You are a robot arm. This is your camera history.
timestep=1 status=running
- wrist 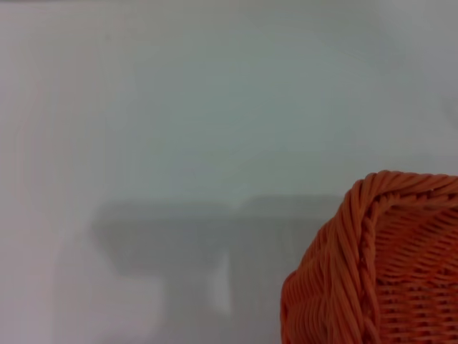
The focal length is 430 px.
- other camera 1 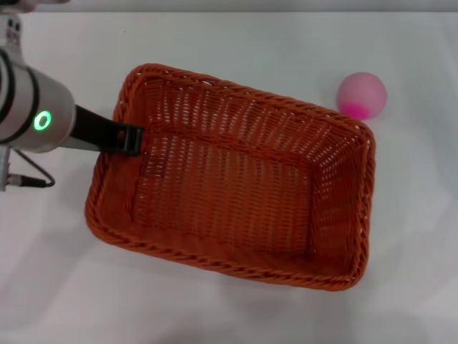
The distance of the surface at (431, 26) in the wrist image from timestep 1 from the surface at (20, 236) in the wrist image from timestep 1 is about 43.1 cm.
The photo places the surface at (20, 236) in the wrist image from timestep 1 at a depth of 29.7 cm.
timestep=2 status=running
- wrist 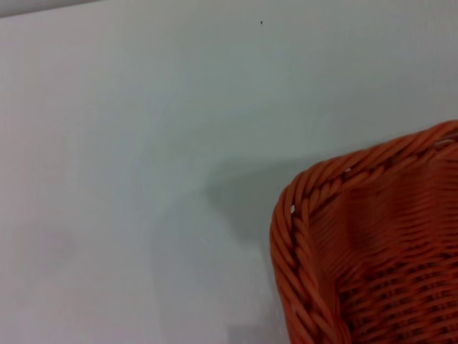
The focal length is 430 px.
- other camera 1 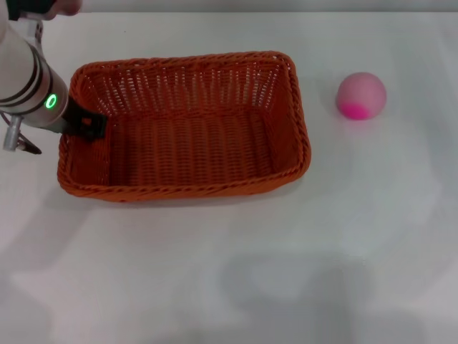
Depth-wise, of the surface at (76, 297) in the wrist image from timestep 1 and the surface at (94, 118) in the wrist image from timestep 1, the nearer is the surface at (76, 297) in the wrist image from timestep 1.
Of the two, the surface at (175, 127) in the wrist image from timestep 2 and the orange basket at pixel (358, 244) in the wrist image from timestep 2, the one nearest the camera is the orange basket at pixel (358, 244) in the wrist image from timestep 2.
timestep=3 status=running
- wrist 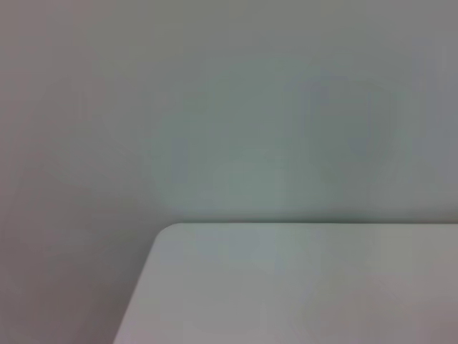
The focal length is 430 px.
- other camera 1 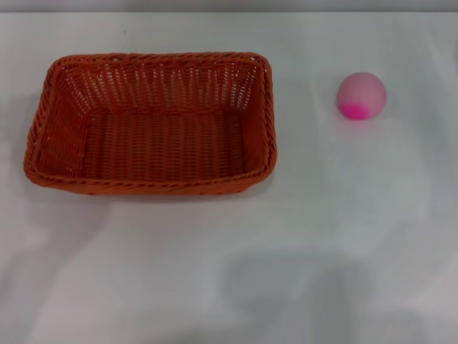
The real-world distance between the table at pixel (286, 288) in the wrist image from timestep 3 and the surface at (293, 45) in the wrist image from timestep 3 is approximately 23.1 cm.
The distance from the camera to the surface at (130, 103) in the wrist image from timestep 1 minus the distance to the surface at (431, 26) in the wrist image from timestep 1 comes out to -9.7 cm.
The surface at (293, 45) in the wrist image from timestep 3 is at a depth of 36.0 cm.
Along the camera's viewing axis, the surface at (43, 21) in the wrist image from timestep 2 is 32.8 cm out.
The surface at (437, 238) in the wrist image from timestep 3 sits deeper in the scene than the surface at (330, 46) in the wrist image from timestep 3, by 8.1 cm.
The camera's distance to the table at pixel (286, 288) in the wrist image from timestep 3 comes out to 43.4 cm.
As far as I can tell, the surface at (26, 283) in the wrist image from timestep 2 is 25.0 cm from the camera.
